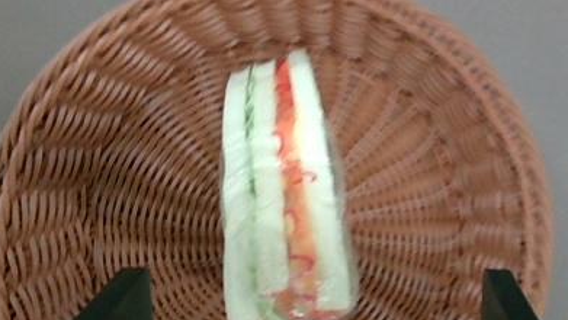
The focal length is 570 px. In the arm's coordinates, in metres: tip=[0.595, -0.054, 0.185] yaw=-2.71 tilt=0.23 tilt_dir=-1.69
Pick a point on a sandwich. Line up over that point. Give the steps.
Sandwich: at (285, 201)
Spot straight below the gripper: (312, 230)
Gap right in the picture: about -0.011 m
Gap up in the picture: about 0.012 m
Picture right, in the arm's axes = (cos(yaw), sin(yaw)) = (cos(-2.71), sin(-2.71)) = (-0.908, -0.418)
Picture up, in the arm's axes = (-sin(yaw), cos(yaw)) = (0.418, -0.908)
Move = gap right * picture right + gap up * picture up = -0.011 * (-0.908, -0.418) + 0.012 * (0.418, -0.908) = (0.015, -0.006) m
Target = tip + move = (0.595, -0.054) + (0.015, -0.006) = (0.610, -0.060) m
Distance to move = sqrt(0.015^2 + (-0.006)^2) = 0.016 m
Lined up already (within 0.02 m)? 0.016 < 0.02, so yes
